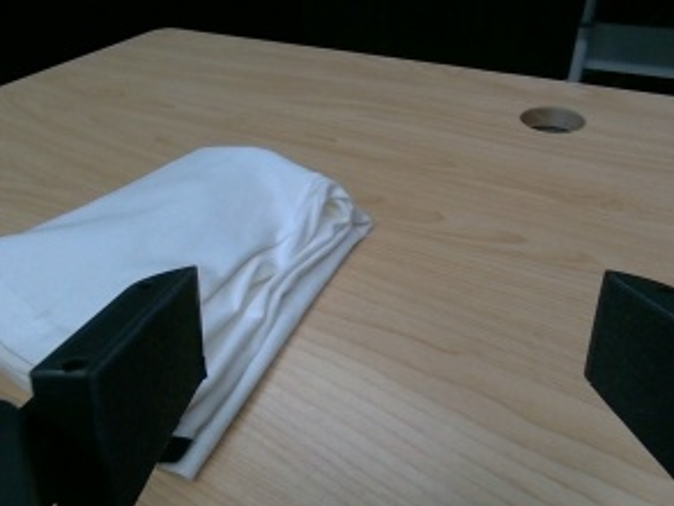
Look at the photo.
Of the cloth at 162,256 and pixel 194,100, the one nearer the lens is the cloth at 162,256.
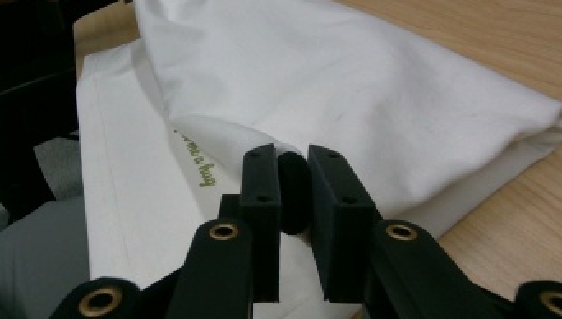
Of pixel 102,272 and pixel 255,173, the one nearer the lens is pixel 255,173.
